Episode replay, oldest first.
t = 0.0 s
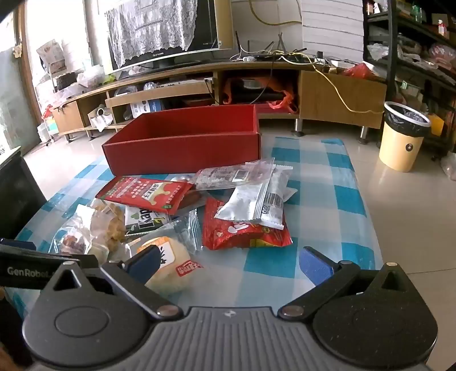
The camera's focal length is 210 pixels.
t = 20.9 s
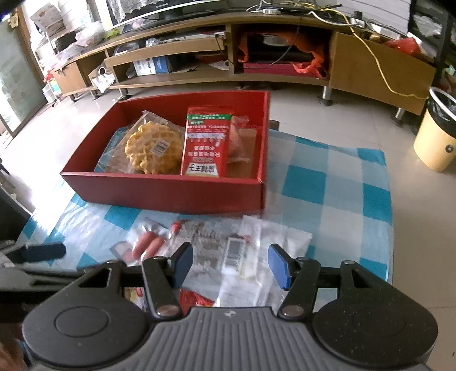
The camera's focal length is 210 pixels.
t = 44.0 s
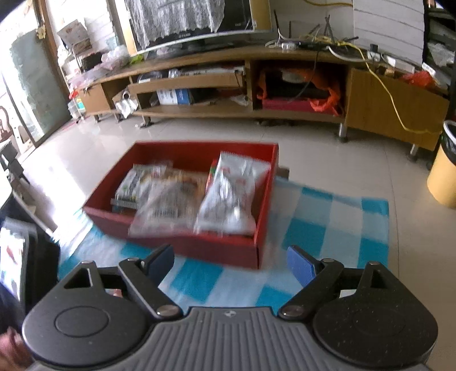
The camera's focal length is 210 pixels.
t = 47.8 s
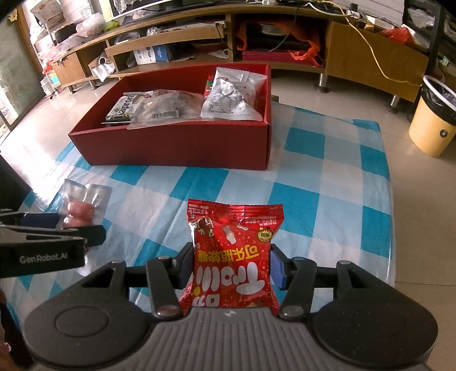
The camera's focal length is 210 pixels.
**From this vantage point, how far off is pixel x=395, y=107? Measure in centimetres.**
approximately 71.4 cm

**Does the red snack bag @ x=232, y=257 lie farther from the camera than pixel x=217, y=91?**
no

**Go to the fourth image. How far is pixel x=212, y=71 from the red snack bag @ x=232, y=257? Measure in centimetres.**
approximately 31.2 cm

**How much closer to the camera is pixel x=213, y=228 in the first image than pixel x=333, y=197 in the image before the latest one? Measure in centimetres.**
8.9 cm

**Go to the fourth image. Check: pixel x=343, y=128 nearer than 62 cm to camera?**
yes

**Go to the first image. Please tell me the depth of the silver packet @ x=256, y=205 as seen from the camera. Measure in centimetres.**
approximately 21.9 cm

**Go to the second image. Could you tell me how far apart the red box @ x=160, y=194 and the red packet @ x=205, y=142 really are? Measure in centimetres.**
approximately 8.4 cm

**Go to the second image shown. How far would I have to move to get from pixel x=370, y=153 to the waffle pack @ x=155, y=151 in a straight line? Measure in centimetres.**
approximately 33.4 cm

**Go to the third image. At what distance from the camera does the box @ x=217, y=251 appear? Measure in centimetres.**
approximately 23.6 cm

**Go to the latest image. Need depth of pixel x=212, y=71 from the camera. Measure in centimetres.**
approximately 31.3 cm

